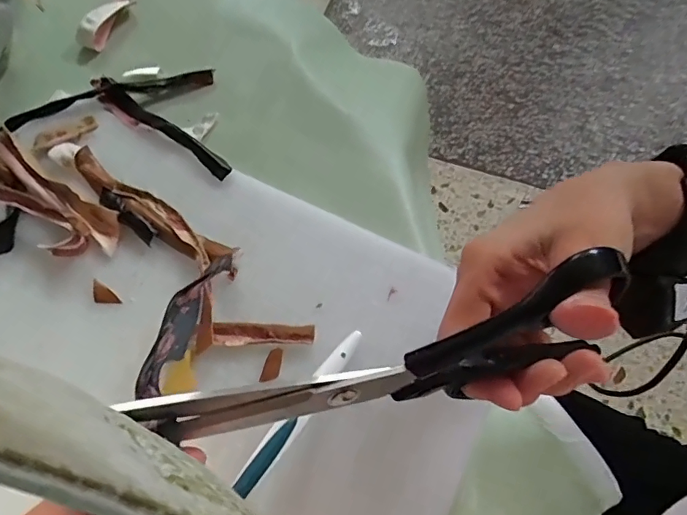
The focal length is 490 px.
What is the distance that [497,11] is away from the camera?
126.4 cm

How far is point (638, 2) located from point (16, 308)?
1.540 m

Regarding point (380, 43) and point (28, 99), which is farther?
point (380, 43)

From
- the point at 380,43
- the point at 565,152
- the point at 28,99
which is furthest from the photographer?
the point at 380,43

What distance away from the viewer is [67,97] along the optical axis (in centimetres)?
36.2

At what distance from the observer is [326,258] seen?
30.6cm

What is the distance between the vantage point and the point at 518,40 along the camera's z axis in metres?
1.250

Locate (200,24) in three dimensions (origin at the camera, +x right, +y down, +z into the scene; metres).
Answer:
(-0.117, -0.191, 0.398)

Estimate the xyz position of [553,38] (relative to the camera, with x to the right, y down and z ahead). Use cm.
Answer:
(54.4, -56.7, 125.2)

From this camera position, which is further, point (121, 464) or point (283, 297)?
point (283, 297)

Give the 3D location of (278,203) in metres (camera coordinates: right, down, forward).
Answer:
(-0.043, -0.036, 0.322)

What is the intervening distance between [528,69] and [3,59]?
114.2 cm

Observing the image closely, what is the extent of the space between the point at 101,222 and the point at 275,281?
0.416 feet

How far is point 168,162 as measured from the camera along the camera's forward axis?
341 mm

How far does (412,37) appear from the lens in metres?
1.266

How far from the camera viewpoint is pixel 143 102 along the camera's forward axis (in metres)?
0.371

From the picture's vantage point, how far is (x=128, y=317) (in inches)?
12.00

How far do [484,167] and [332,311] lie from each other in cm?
93.1

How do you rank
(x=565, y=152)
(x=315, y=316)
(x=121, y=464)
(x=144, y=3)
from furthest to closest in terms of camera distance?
(x=565, y=152)
(x=144, y=3)
(x=315, y=316)
(x=121, y=464)

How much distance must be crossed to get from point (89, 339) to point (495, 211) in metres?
0.933

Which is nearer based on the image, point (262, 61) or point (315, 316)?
point (315, 316)

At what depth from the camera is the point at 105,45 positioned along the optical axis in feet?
1.303

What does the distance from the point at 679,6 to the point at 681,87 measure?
0.270m
